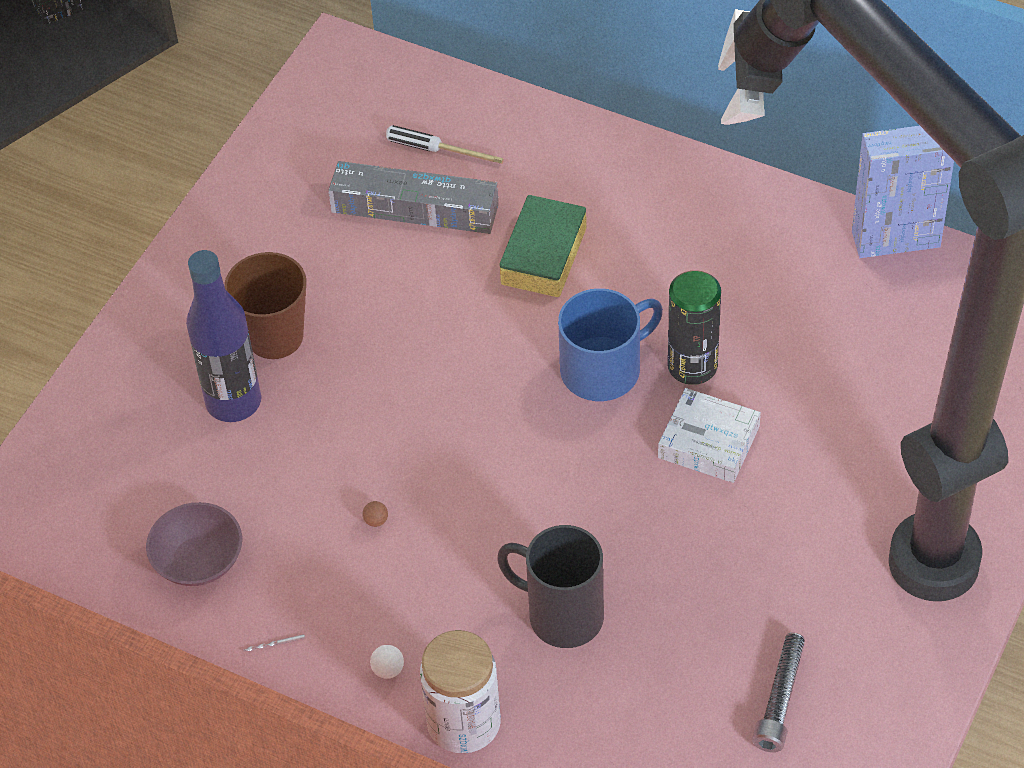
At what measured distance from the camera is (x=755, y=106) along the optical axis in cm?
240.1

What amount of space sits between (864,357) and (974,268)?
57.4 cm

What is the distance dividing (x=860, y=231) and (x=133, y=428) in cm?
80.6

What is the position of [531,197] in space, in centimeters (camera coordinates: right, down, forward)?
(2.1, -20.5, 274.9)

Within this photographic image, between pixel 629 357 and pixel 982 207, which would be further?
pixel 629 357

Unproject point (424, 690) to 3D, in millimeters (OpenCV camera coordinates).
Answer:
(-81, 285, 2323)

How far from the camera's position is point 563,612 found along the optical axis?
239.8 centimetres

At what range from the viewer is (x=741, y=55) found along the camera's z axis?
7.780 feet

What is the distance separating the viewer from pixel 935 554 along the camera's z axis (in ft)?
7.973

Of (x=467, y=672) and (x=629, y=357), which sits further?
(x=629, y=357)

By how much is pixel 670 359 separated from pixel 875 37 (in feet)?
1.846

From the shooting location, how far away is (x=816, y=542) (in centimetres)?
251.4

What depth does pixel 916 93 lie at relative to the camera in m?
2.088

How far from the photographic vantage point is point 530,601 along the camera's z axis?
2427 millimetres

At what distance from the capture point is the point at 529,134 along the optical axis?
112.27 inches

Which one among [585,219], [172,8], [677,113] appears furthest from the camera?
[172,8]

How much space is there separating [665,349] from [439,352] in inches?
9.49

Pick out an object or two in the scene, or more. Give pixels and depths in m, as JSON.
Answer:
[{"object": "bottle", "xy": [221, 344], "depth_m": 2.521}, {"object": "jar", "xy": [460, 691], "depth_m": 2.292}]
